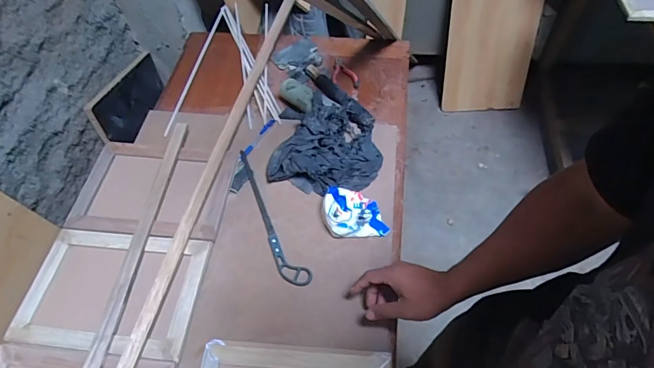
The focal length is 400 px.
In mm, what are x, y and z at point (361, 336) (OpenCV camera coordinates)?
(57, 252, 660)

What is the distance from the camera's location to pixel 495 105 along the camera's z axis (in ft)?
6.227

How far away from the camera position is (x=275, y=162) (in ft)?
2.703

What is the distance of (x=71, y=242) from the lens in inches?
29.83

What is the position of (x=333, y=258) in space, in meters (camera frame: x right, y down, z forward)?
(0.013, 0.137, 0.732)

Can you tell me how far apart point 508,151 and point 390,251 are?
1.326 m

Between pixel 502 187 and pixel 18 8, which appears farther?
pixel 502 187

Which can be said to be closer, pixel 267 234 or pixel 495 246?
pixel 495 246

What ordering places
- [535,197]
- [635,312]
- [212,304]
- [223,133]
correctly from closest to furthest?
[635,312] → [535,197] → [212,304] → [223,133]

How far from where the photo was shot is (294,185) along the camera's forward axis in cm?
82.7

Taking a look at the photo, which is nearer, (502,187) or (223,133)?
(223,133)

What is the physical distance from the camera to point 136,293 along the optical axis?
0.697 metres

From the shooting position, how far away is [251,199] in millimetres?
813

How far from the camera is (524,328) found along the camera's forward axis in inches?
14.55

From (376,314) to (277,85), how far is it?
2.062 ft

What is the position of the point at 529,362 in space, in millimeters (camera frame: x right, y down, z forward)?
(167, 147, 328)

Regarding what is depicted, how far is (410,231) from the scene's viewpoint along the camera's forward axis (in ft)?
5.166

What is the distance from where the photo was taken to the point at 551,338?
323mm

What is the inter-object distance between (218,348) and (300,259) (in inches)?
7.90

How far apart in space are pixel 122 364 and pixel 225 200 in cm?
32.5

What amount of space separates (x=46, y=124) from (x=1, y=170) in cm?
16.7

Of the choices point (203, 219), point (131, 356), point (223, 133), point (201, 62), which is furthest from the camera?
point (201, 62)

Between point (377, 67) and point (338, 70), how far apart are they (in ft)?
0.320
